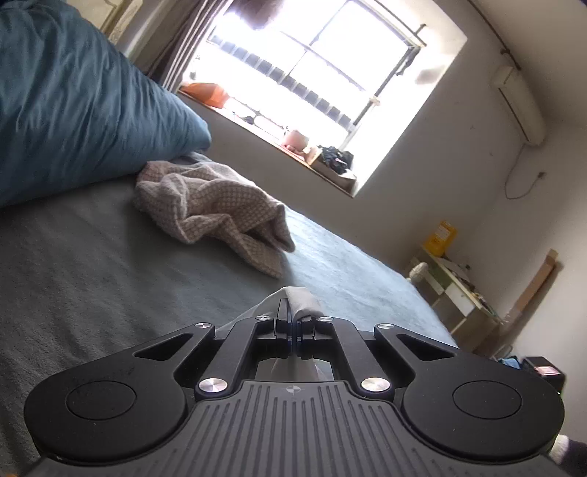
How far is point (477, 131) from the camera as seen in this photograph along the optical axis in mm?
1721

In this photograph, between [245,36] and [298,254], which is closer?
[298,254]

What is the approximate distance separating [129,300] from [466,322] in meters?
1.806

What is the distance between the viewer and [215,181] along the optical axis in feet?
1.916

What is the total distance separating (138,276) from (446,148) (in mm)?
2104

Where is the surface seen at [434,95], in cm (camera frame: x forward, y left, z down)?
(157.6, -99.6, -104.8)

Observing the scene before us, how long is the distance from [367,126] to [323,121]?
39.5 centimetres

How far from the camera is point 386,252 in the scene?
6.814 feet

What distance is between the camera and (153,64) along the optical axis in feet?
3.530

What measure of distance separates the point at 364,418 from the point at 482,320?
1.976 m

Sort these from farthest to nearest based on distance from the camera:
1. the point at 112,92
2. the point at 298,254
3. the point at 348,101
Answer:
1. the point at 348,101
2. the point at 298,254
3. the point at 112,92

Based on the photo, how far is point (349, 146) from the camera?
2346 millimetres

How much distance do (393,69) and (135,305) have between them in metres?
2.704

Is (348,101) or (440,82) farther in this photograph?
(348,101)

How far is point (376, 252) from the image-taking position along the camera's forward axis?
6.747 feet

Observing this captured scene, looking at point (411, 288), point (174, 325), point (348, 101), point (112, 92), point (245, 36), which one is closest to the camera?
point (174, 325)

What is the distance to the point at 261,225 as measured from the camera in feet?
2.073

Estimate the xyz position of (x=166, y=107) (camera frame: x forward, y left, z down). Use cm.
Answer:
(62.6, 34.9, -36.8)

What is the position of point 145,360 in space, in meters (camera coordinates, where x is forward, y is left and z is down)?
(0.065, 0.043, 0.034)

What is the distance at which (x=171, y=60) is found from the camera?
109.1 centimetres

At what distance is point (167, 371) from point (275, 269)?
0.532 metres

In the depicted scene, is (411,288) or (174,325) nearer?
(174,325)

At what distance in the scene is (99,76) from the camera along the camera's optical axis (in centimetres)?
33.4
